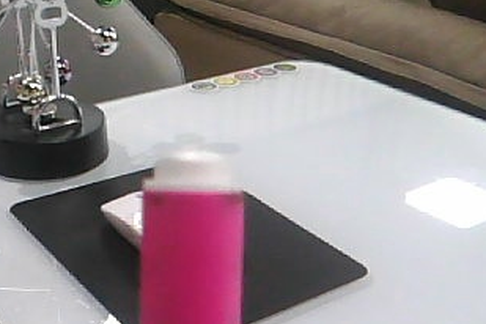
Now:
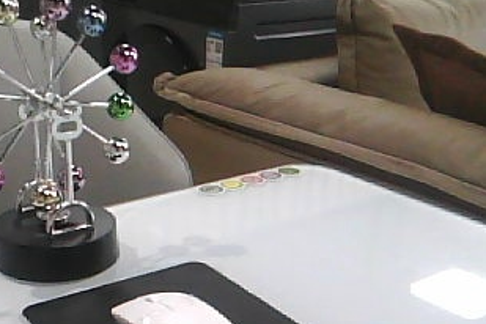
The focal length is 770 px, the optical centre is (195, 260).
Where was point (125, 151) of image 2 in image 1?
[113, 42]
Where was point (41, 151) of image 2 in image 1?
[25, 41]
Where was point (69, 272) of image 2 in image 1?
[57, 170]
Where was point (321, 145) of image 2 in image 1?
[318, 44]
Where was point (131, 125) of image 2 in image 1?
[119, 13]
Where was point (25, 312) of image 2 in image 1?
[13, 209]
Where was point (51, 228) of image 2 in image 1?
[37, 124]
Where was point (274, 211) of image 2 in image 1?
[269, 108]
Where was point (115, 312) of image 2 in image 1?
[105, 209]
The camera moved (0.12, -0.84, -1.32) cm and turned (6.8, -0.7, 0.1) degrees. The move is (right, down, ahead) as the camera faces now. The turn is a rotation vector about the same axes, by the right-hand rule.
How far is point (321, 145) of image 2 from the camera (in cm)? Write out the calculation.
Same point in image 1: (318, 44)
Lens distortion: small
With the camera's turn undone = (318, 44) rotated by (-6.8, 0.7, -0.1) degrees = (324, 139)
Shift in y = 139 − 145 = -6 px, too small to triangulate
Depth ≈ 139.1 cm
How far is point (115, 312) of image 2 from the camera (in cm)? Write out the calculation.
Same point in image 1: (105, 209)
Lens distortion: small
With the camera's turn undone = (105, 209) rotated by (-6.8, 0.7, -0.1) degrees = (115, 301)
Shift in y = 301 − 312 = -11 px
Pixels from centre = 301 − 260 = 41 px
Depth = (focal length × move down − pixels from centre × move ahead) / shift = (770 × (-0.84) − 41 × (-1.32)) / (-11) = (-646.8 − (-54.12)) / (-11) = -592.68 / (-11) = 53.9 cm
